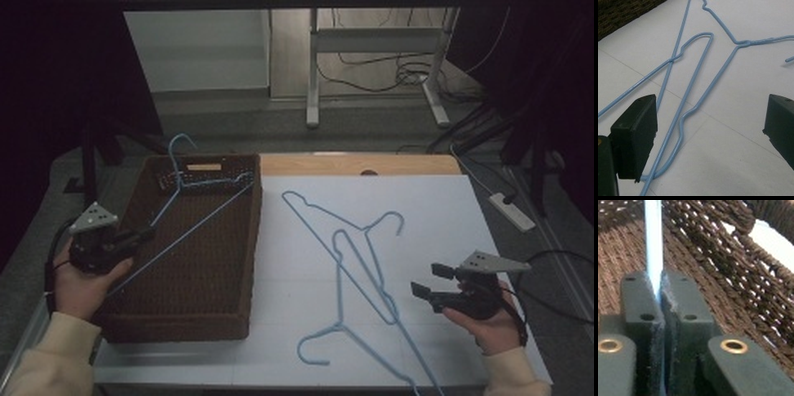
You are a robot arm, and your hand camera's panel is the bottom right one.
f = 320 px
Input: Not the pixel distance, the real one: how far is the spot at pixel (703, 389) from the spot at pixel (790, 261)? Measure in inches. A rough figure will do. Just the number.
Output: 13
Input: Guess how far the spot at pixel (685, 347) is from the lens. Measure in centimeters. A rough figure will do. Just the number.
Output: 9
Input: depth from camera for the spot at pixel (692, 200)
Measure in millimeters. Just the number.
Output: 329
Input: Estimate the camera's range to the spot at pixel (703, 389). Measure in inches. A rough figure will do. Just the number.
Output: 3
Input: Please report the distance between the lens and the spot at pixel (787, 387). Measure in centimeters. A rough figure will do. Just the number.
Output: 7
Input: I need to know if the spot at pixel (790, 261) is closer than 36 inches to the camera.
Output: Yes.
